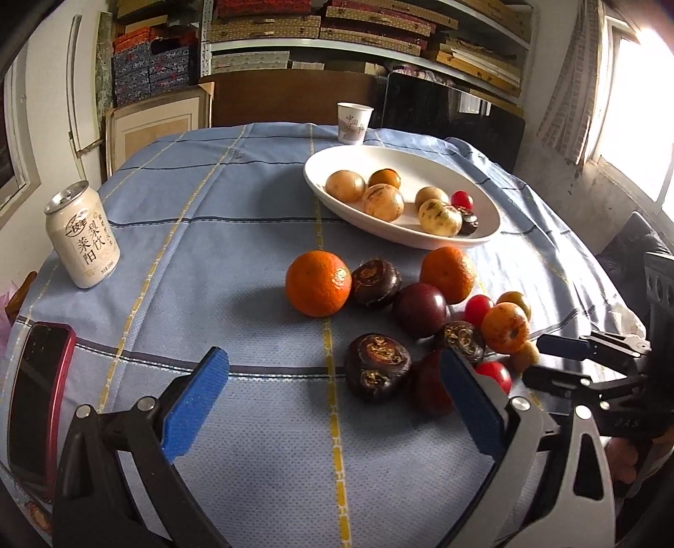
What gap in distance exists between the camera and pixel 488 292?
0.228 meters

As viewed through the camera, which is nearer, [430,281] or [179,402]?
[179,402]

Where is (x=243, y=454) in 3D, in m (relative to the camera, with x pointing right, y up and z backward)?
(-0.050, -0.098, -0.113)

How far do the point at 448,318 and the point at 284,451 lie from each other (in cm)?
16.0

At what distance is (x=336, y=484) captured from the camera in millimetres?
106

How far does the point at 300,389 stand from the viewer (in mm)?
147

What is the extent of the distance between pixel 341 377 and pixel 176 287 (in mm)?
151

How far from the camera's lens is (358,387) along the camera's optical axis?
137 mm

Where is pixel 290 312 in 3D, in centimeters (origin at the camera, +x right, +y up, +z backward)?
(-3.1, -2.5, -18.8)

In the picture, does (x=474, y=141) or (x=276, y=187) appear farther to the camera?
(x=474, y=141)

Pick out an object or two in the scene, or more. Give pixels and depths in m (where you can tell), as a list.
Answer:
- white oval bowl (332, 202): 0.234 m
- white drink can (83, 240)
- paper cup (355, 123): 0.453 m
- red-cased phone (38, 417)

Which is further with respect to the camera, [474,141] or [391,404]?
[474,141]

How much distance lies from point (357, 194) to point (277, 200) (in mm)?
94

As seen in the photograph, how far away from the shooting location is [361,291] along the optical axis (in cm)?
18.1

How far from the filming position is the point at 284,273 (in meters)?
0.214

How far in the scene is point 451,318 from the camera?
0.200 meters

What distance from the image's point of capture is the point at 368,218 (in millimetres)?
219

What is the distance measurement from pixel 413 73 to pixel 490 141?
61.1cm
